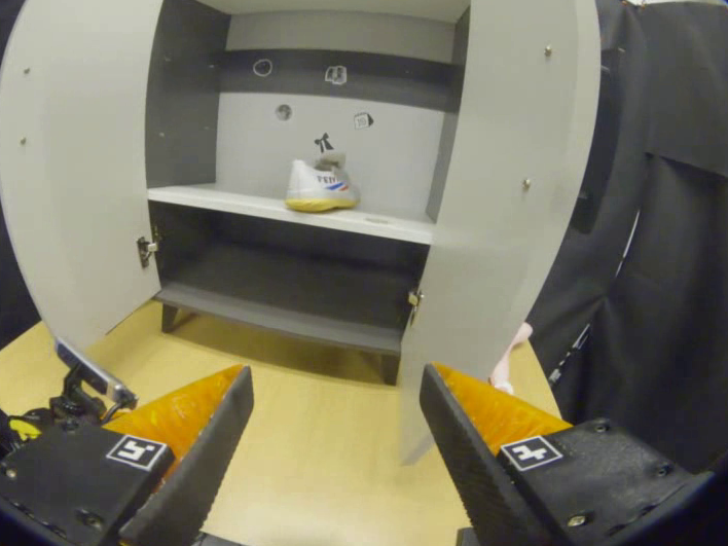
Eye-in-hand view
What's the distance from my viewpoint to pixel (448, 358)? (in millimeters) 303
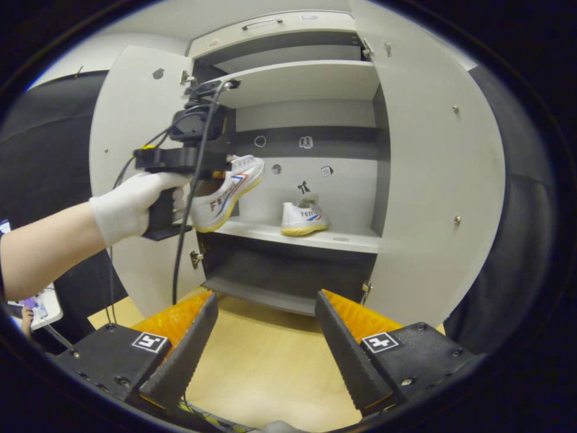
What's the distance from my viewpoint to pixel (309, 127)? (in millimeters) 575
